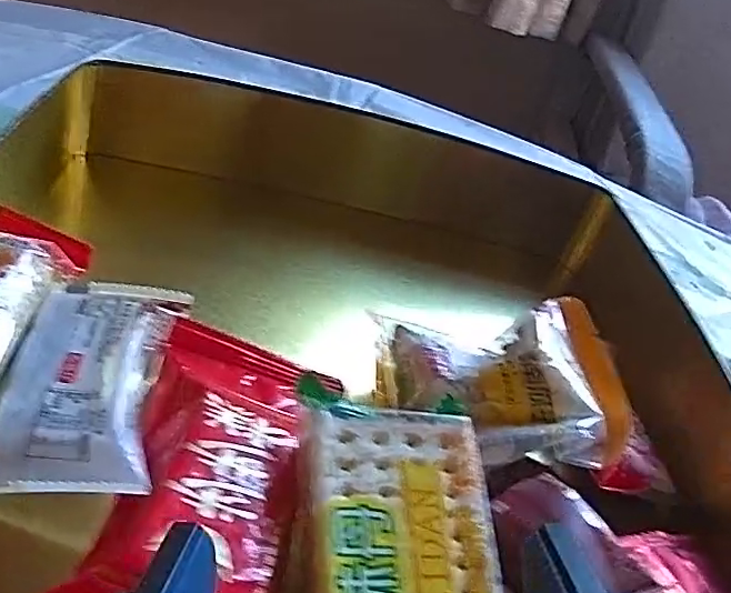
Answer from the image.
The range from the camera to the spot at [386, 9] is 130 cm.
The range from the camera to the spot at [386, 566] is 16 cm.
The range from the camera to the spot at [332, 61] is 139 cm.
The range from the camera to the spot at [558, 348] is 23 cm.
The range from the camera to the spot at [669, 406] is 26 cm.
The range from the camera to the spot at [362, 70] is 139 cm.
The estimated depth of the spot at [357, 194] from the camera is 34 cm.
